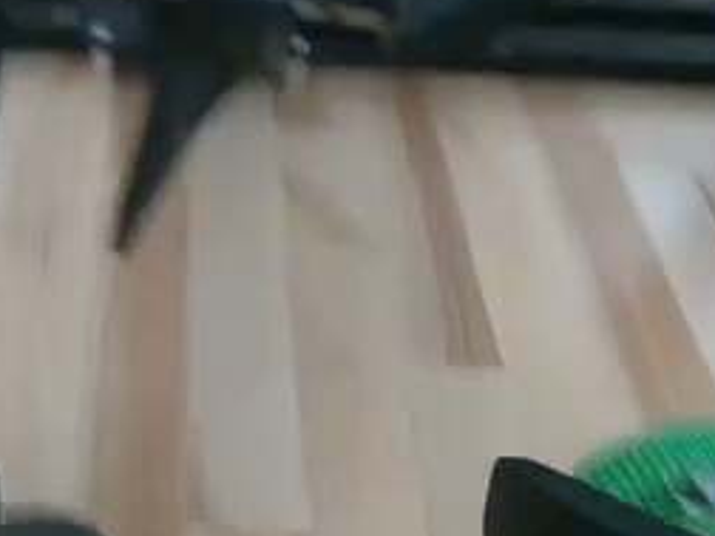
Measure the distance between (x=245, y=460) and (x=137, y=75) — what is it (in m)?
0.253

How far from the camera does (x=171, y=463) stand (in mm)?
334

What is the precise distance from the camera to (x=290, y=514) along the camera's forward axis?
33.0 cm

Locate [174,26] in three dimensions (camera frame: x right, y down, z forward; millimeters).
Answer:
(-50, -66, 252)

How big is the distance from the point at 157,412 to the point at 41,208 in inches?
5.06

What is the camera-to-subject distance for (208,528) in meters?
0.318

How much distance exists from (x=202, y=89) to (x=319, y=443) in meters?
0.155

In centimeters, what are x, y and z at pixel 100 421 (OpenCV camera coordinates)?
(-9.8, 5.9, 34.1)

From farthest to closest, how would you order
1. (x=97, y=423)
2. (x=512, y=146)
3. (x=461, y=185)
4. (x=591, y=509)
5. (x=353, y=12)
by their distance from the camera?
(x=512, y=146), (x=461, y=185), (x=97, y=423), (x=353, y=12), (x=591, y=509)

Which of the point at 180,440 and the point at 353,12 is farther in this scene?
the point at 180,440

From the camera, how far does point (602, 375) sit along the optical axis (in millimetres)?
409

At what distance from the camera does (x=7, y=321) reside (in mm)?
366

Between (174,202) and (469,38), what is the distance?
20.7 centimetres

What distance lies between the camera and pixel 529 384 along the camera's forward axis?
0.397m

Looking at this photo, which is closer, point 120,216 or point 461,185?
point 120,216

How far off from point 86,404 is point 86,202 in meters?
0.118

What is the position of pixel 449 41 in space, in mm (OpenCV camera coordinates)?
(48, -126, 543)

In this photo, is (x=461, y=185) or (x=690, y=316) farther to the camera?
(x=461, y=185)

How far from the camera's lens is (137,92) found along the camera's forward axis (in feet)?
1.615

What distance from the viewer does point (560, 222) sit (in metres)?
0.475

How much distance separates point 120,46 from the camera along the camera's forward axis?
0.496 meters

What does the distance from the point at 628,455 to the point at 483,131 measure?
0.750ft

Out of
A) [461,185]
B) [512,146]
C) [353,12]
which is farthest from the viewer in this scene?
[512,146]
